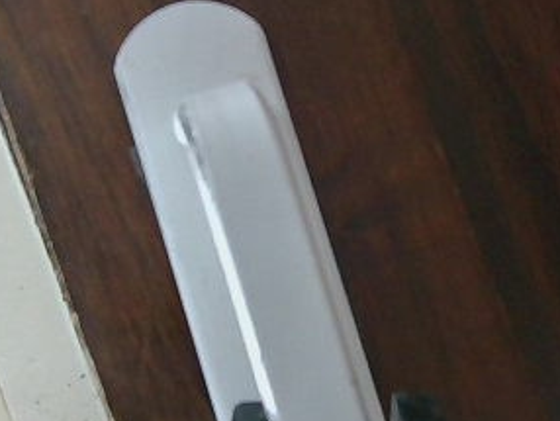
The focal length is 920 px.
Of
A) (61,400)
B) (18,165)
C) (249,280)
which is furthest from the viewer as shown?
(61,400)

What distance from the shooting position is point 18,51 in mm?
176

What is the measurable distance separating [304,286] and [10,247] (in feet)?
0.546

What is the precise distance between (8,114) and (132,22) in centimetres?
3.0

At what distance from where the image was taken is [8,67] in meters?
0.175

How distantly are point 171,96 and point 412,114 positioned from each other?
49mm

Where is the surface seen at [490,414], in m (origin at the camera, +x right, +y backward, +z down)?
(0.041, -0.180, 0.040)

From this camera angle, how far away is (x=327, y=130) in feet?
0.594

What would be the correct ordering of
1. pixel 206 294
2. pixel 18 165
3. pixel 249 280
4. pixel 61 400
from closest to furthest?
pixel 249 280 → pixel 206 294 → pixel 18 165 → pixel 61 400

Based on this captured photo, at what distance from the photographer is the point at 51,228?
0.576ft

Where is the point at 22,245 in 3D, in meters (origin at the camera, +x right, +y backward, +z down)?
(-0.080, -0.286, 0.011)

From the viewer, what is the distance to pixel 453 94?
0.968ft

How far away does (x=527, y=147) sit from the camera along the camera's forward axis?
295mm

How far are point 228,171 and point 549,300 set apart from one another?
175 millimetres

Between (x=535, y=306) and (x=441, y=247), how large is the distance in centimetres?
12.2

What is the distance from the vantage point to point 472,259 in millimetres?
181

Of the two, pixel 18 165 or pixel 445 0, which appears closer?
pixel 18 165

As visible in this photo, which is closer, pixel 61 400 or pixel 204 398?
pixel 204 398

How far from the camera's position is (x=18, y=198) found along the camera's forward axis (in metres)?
0.287

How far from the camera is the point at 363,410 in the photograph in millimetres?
143

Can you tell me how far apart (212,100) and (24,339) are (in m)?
0.162

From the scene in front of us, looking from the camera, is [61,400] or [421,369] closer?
[421,369]

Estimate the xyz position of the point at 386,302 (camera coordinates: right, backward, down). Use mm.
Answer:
(21, -177, 18)
